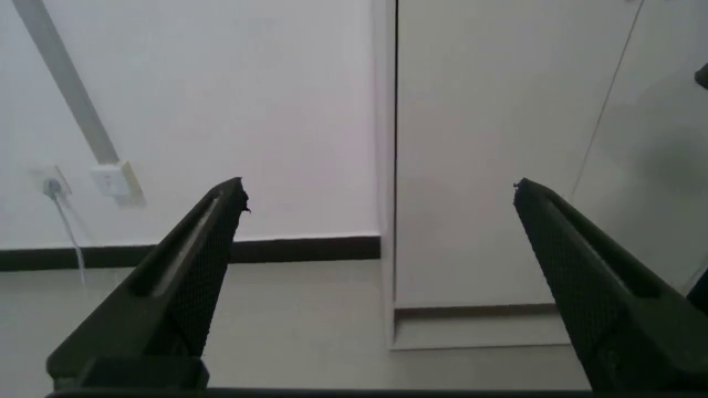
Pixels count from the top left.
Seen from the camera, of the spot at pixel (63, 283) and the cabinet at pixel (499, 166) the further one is the spot at pixel (63, 283).
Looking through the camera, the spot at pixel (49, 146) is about 22.7 inches away.
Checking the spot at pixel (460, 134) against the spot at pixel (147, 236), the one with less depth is the spot at pixel (460, 134).
